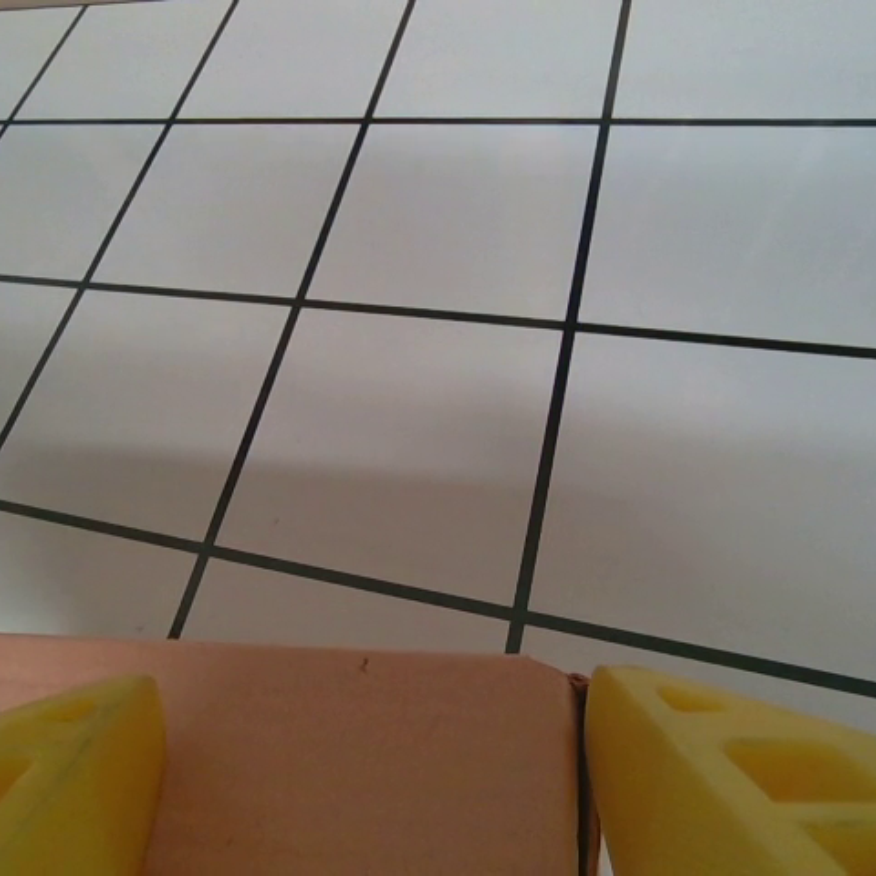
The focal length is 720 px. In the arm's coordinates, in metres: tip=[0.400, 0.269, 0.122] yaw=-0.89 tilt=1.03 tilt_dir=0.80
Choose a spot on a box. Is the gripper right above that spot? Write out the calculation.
Box: pixel (322, 761)
Spot straight below the gripper: (371, 712)
Gap right in the image ≈ -0.006 m
Gap up in the image ≈ -0.006 m
Image right, in the arm's axes = (cos(yaw), sin(yaw)) = (cos(-0.89), sin(-0.89)) = (0.629, -0.777)
Image up, in the arm's axes = (-sin(yaw), cos(yaw)) = (0.777, 0.629)
Move = gap right · image right + gap up · image up = -0.006 · (0.629, -0.777) + (-0.006) · (0.777, 0.629) = (-0.008, 0.001) m
Target = tip + move = (0.400, 0.269) + (-0.008, 0.001) = (0.392, 0.270) m
Length of the move = √((-0.008)² + 0.001²) = 0.008 m
Lined up (within 0.02 m)? 0.008 < 0.02, so yes
